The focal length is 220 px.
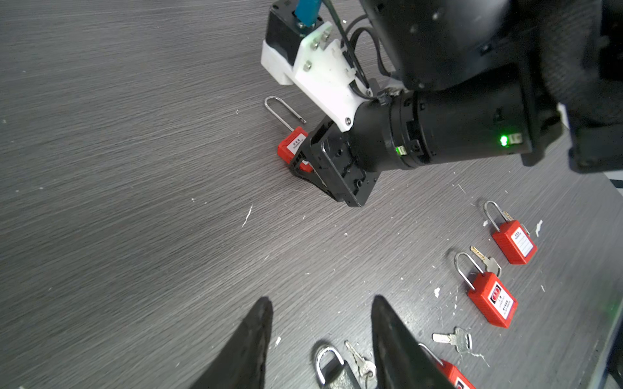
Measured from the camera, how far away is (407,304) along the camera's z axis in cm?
25.1

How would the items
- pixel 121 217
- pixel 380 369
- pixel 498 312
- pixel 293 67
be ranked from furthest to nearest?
pixel 498 312 → pixel 121 217 → pixel 293 67 → pixel 380 369

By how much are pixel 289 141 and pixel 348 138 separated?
9.7cm

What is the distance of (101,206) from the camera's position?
20.1 centimetres

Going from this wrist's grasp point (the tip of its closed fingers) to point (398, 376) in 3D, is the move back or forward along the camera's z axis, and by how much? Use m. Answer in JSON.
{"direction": "back", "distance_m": 0.030}

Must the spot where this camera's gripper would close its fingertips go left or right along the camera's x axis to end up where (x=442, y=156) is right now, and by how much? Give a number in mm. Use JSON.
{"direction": "right", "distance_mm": 81}

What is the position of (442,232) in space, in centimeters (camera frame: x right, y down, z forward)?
(16.8, 6.1, 29.8)

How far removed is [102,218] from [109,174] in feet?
0.132

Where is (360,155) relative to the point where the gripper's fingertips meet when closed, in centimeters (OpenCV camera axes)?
(3.4, -7.4, 8.2)

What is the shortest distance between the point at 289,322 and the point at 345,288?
0.066 metres

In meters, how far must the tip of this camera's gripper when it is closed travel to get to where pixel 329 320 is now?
0.152

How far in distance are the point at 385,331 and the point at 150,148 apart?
0.877 ft

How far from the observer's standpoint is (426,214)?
0.300 metres

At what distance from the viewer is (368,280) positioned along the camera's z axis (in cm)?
24.8

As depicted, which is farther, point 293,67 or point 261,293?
point 261,293

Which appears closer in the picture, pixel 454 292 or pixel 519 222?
pixel 454 292

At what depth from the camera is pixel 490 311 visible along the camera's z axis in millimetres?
261

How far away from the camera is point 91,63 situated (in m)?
0.241

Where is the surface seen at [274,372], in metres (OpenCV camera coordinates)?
(-0.041, 0.158, 0.196)

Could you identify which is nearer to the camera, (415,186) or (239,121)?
(239,121)

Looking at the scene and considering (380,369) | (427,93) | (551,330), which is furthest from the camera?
(551,330)

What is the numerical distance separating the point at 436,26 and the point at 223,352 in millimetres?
131

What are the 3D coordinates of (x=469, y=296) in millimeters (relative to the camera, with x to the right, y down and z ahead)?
(188, 131, 275)

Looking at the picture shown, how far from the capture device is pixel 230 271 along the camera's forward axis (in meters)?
0.213

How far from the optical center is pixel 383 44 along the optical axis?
0.108 metres

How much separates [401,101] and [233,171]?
185 mm

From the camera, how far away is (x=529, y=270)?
319 millimetres
